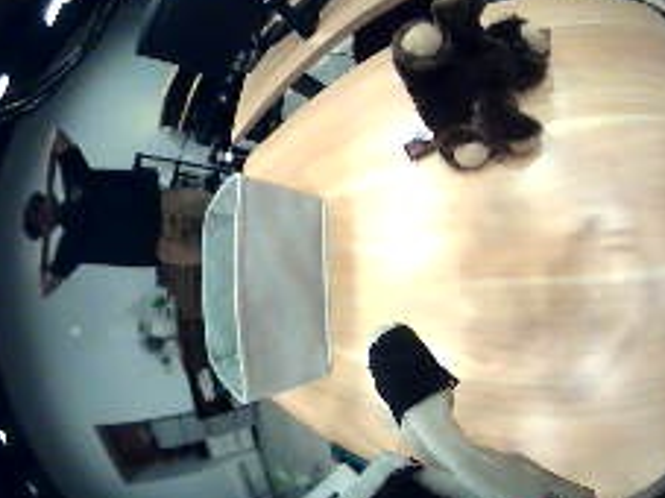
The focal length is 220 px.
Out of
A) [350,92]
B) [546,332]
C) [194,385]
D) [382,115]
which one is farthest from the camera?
[194,385]

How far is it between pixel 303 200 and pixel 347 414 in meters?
0.38

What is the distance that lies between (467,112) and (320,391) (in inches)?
19.69

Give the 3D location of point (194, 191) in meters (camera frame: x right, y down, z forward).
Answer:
(-0.747, -0.306, 1.088)

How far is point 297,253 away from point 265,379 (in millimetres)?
195

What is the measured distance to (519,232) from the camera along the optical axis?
17.5cm

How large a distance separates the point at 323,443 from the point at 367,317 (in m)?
2.02

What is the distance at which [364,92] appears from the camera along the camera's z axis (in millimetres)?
357

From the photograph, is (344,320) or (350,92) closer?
(344,320)

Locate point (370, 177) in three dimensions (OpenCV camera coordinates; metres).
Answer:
(0.057, -0.112, 0.331)

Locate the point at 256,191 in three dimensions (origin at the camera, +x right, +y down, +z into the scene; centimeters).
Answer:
(-11.3, -8.3, 31.7)

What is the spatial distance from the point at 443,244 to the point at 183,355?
261.8cm

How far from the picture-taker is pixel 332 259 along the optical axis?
38.1 cm

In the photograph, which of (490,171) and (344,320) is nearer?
(490,171)

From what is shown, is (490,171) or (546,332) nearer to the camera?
(546,332)

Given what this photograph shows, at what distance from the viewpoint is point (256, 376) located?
278mm

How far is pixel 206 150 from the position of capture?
104.78 inches

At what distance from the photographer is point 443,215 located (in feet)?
0.79

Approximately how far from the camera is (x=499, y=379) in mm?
172

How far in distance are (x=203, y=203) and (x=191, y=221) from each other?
0.12m

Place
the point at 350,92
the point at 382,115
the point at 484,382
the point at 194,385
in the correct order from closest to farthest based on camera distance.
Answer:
1. the point at 484,382
2. the point at 382,115
3. the point at 350,92
4. the point at 194,385

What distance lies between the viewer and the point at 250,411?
245.6cm

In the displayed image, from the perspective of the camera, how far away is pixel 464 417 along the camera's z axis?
192 millimetres
